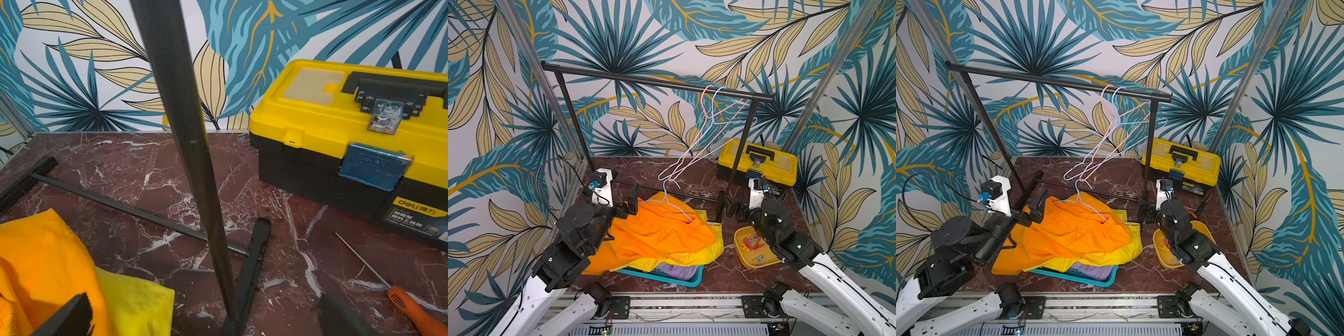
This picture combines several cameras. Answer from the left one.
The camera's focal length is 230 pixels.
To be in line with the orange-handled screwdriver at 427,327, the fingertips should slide 27 cm right.
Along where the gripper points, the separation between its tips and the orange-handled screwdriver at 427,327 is 11 cm.
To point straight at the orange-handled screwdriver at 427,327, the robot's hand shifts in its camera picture down.
